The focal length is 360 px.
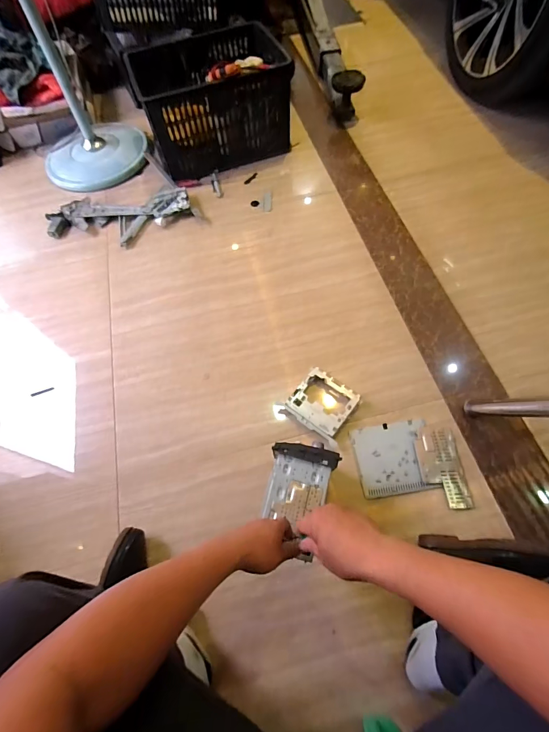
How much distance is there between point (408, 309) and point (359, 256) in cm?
23.4

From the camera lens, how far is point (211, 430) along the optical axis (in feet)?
2.899

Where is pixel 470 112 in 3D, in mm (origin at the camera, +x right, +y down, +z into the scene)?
(756, -977, 1382)

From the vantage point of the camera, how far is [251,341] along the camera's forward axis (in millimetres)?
980

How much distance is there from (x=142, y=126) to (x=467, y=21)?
4.431 ft

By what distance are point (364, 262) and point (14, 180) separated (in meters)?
1.601

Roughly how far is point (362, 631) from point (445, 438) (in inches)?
17.17

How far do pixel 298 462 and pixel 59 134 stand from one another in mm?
1787

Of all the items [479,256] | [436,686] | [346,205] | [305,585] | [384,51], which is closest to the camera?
[436,686]

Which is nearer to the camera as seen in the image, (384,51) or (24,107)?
(24,107)

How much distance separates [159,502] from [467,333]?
884mm

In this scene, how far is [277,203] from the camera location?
1262 millimetres

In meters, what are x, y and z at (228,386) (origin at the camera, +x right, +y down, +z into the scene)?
(-0.120, 0.054, 0.931)

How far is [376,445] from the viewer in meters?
0.844

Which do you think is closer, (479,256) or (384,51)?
(479,256)

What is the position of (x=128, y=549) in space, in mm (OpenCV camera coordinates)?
(-288, 362, 707)

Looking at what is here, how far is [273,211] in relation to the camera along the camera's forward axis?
1.248 meters

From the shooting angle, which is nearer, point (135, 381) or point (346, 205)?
point (135, 381)

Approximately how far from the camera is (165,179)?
4.450ft

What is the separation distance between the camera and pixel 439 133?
134.4cm

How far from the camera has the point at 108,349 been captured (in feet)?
3.337

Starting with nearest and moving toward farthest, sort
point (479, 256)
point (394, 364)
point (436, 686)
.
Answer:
point (436, 686), point (394, 364), point (479, 256)

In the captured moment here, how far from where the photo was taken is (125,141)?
1472mm
